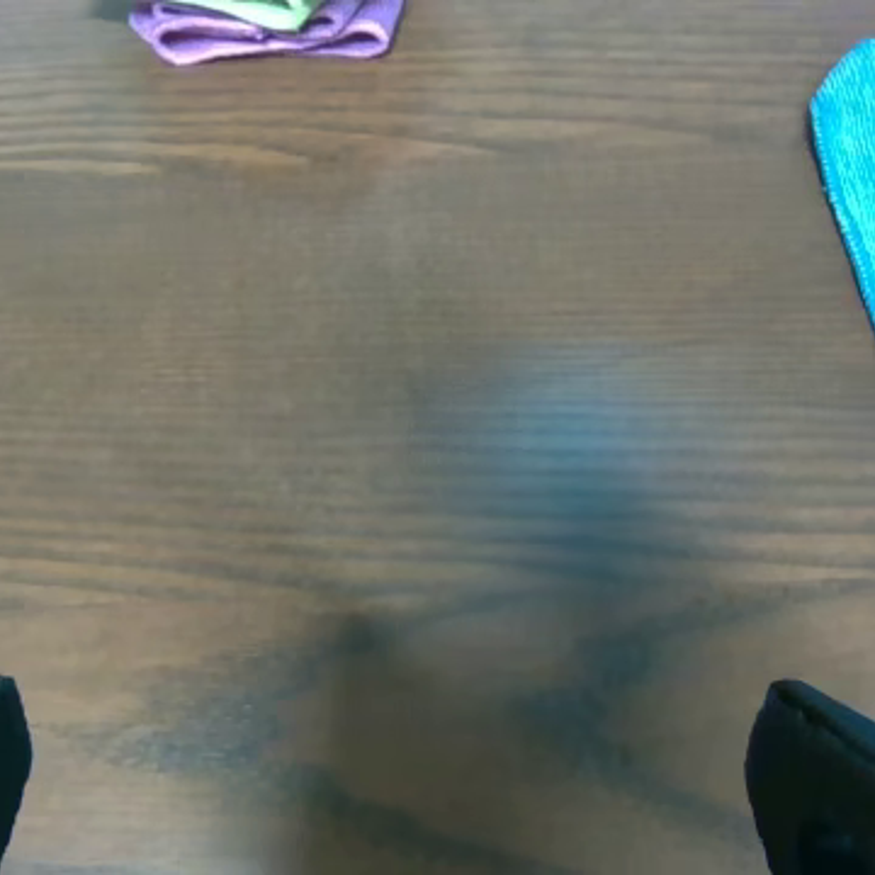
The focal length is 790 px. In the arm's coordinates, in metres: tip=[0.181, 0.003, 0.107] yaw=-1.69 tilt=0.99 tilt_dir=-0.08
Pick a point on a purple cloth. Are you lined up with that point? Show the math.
Purple cloth: at (210, 44)
Where the gripper would land if lowered vertically: (403, 815)
Gap right in the picture ≈ -0.082 m
Gap up in the picture ≈ 0.302 m
Picture right, in the arm's axes = (cos(yaw), sin(yaw)) = (cos(-1.69), sin(-1.69)) = (-0.119, -0.993)
Picture up, in the arm's axes = (-sin(yaw), cos(yaw)) = (0.993, -0.119)
Move = gap right × picture right + gap up × picture up = -0.082 × (-0.119, -0.993) + 0.302 × (0.993, -0.119) = (0.310, 0.045) m
Target = tip + move = (0.181, 0.003) + (0.310, 0.045) = (0.491, 0.048) m
Distance to move = √(0.310² + 0.045²) = 0.313 m
Lined up (within 0.02 m)? 0.313 ≥ 0.02, so no
